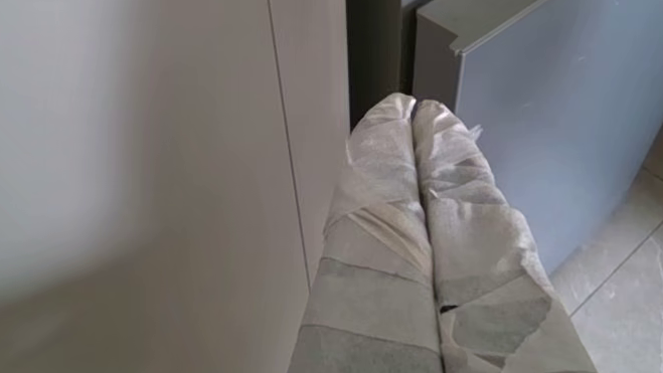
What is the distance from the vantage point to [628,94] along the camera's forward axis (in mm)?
830

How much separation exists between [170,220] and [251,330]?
0.246 meters

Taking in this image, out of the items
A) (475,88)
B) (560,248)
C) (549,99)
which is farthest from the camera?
(560,248)

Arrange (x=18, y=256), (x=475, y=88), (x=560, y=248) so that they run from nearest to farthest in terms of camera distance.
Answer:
(x=18, y=256)
(x=475, y=88)
(x=560, y=248)

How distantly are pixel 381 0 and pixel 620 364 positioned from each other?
0.918m

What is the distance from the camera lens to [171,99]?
0.430m

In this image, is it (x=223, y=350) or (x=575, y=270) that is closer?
(x=223, y=350)

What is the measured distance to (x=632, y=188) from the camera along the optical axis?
1364 millimetres

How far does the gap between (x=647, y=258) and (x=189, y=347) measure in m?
0.978

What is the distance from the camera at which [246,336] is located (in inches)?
28.29

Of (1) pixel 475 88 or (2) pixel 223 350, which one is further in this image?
(2) pixel 223 350

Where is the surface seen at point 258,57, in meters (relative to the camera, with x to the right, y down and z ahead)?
(-0.051, -0.090, 0.460)

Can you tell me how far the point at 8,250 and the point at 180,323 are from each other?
218 millimetres

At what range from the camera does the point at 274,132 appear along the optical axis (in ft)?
1.733

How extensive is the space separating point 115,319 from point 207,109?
7.85 inches

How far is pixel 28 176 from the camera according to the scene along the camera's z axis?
393 mm

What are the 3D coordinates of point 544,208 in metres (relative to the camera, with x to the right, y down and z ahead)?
(0.286, 0.029, 0.882)

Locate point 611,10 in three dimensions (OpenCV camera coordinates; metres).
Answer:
(0.268, -0.169, 0.619)

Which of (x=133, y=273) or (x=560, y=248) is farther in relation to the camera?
(x=560, y=248)

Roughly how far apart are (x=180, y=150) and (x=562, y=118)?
0.436m

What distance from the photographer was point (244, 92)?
1.559 feet

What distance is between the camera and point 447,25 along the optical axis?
489mm

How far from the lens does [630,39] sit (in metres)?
0.706
